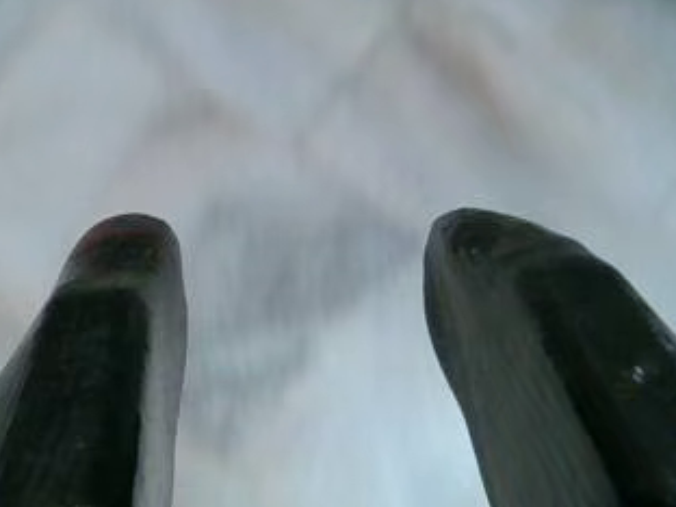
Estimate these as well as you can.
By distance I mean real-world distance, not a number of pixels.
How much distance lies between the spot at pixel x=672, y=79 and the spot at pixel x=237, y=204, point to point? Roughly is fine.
The spot at pixel x=237, y=204 lies at a distance from the spot at pixel x=672, y=79 of about 43 centimeters.
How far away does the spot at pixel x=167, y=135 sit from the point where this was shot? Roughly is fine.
The z-distance from the camera to the spot at pixel x=167, y=135 is 80 centimeters.
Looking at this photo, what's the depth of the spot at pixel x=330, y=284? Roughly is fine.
The spot at pixel x=330, y=284 has a depth from the camera of 76 centimeters.
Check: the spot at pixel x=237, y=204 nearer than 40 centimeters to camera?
No
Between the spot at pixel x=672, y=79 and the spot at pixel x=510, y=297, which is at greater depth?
Of the spot at pixel x=672, y=79 and the spot at pixel x=510, y=297, the one sitting further away is the spot at pixel x=672, y=79.
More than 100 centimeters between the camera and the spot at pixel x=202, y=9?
No
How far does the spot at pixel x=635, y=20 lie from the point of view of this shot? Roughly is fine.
The range from the camera to the spot at pixel x=635, y=20 is 88 centimeters.
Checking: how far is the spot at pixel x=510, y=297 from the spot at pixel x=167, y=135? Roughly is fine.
Going straight from the spot at pixel x=510, y=297 to the spot at pixel x=167, y=135 covers 75 centimeters.
